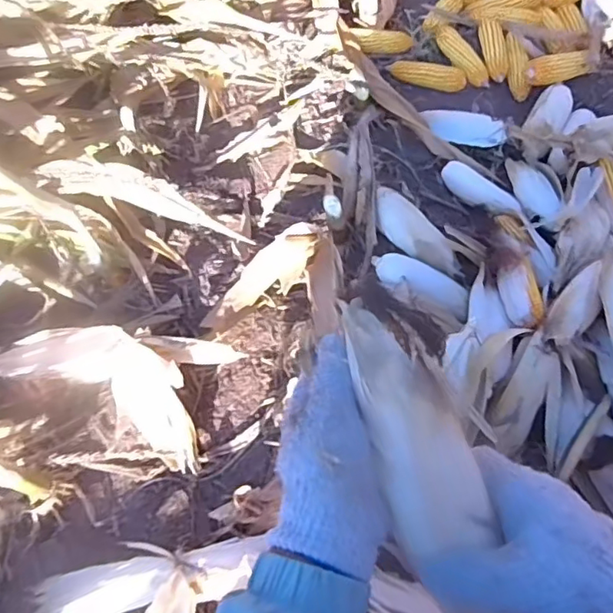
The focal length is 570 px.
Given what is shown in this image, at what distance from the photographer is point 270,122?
3.638 feet

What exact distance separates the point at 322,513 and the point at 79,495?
2.180 feet

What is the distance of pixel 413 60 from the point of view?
1.237 m

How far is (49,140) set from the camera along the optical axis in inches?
44.15

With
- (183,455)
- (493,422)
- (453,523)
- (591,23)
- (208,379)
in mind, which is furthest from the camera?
(591,23)

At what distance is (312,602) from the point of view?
332 mm

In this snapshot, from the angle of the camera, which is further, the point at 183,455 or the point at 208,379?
the point at 208,379

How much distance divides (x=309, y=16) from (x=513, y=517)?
1.202 m

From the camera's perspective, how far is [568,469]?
2.521 ft

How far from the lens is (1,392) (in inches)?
38.73

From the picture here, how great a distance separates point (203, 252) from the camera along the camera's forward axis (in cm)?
109.7

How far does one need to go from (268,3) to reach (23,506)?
1.051 metres

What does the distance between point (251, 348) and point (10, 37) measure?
716 mm

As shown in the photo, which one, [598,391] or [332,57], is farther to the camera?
[332,57]

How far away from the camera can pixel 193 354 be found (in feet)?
3.144

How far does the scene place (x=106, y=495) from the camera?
2.960 feet

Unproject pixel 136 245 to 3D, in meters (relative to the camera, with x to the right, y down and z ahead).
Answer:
(-0.309, -0.115, 1.070)

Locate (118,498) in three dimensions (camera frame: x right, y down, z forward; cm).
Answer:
(-27.6, 28.3, 90.1)

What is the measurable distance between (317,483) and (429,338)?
0.123 m

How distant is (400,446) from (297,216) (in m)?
0.795

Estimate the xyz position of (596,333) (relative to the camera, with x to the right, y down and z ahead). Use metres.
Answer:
(0.434, 0.040, 0.816)

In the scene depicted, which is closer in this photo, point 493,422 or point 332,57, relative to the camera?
point 493,422

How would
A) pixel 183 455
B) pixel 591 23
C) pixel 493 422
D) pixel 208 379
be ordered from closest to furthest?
pixel 493 422, pixel 183 455, pixel 208 379, pixel 591 23
